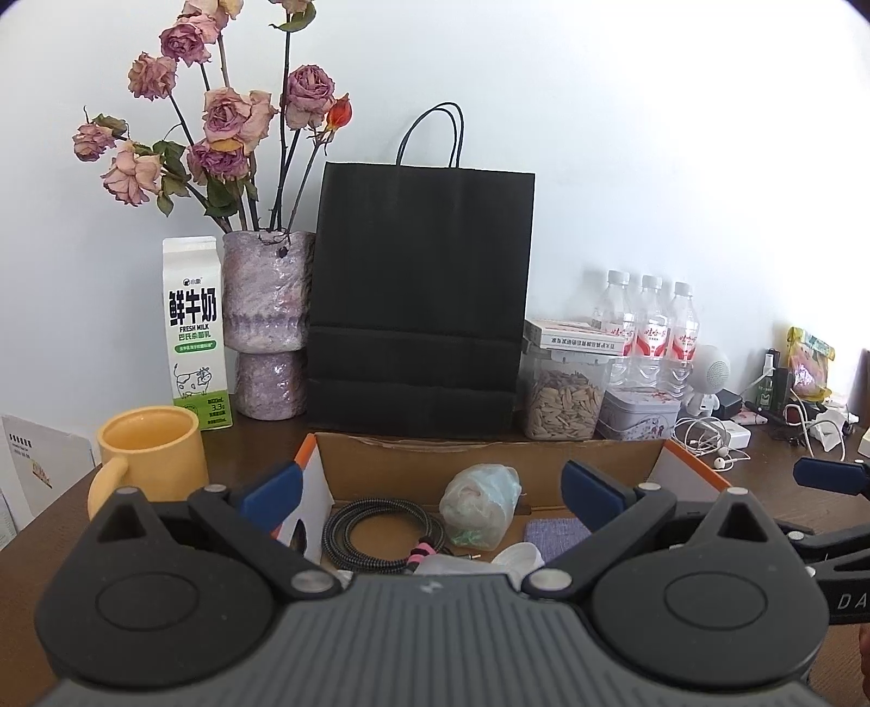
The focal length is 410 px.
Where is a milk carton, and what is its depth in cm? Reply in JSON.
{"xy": [193, 327], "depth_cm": 40.2}
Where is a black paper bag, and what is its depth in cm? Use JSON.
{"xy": [419, 294], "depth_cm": 45.9}
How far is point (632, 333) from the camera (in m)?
0.540
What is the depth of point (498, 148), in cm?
51.6
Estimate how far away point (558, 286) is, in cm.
56.9
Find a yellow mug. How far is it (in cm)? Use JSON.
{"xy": [150, 454], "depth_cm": 23.6}
